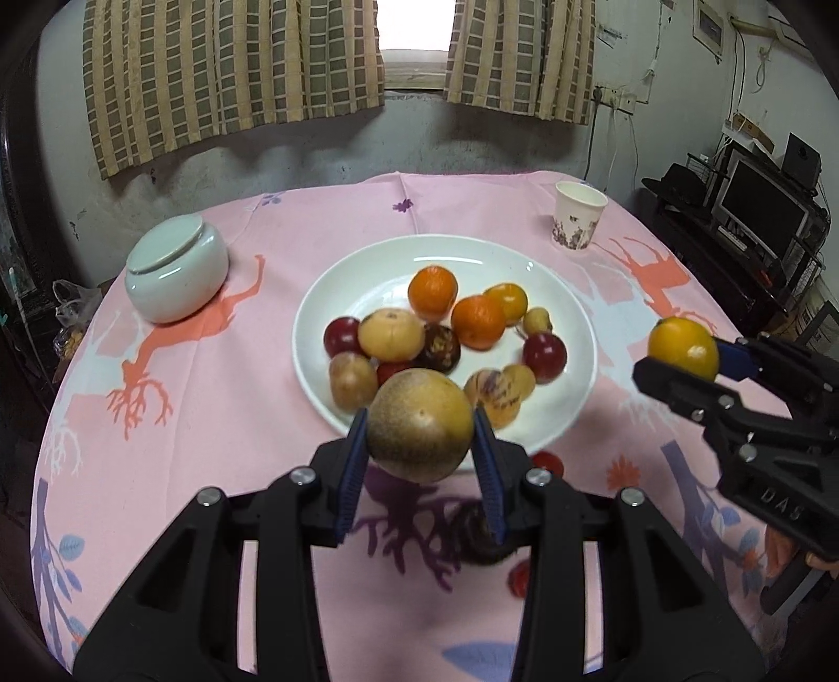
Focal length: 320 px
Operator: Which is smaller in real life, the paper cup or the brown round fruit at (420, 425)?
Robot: the brown round fruit
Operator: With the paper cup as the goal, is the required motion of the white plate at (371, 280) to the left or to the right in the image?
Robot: right
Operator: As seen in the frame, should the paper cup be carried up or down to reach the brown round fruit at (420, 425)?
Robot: down
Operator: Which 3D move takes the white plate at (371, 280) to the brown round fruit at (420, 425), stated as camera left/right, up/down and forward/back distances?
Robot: right by 4.9cm; down by 8.2cm; back by 22.1cm
